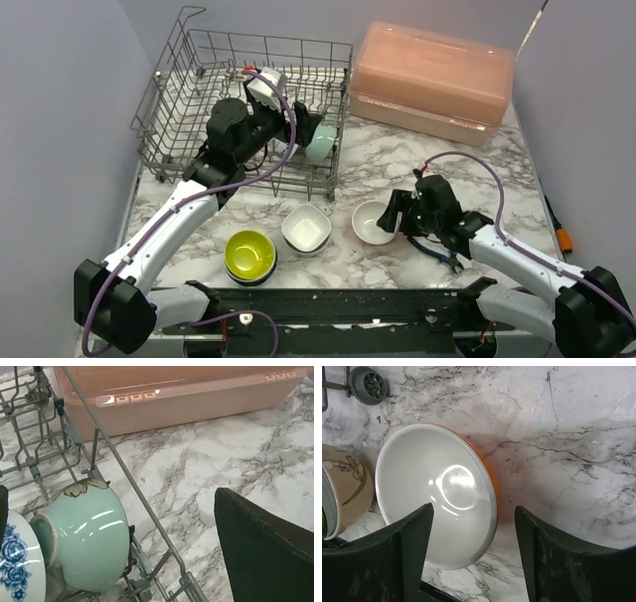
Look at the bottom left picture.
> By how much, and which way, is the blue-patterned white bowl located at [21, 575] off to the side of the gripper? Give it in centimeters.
8.4 left
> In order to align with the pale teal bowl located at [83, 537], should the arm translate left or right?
left
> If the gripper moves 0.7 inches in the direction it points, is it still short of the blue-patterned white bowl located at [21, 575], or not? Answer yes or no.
yes
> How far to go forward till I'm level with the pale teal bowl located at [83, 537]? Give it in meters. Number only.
0.066
